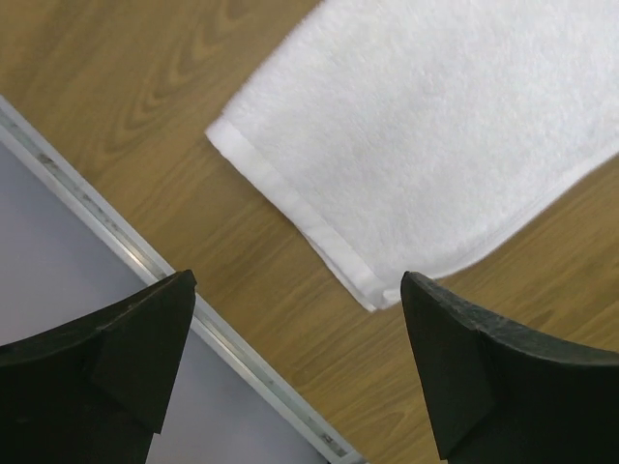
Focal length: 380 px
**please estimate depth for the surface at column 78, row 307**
I'd estimate 0.254 m.

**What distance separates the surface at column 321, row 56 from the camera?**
I'd say 0.224 m.

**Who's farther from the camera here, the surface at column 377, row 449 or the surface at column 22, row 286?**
The surface at column 377, row 449 is further.

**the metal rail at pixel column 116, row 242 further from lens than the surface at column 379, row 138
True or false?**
True.

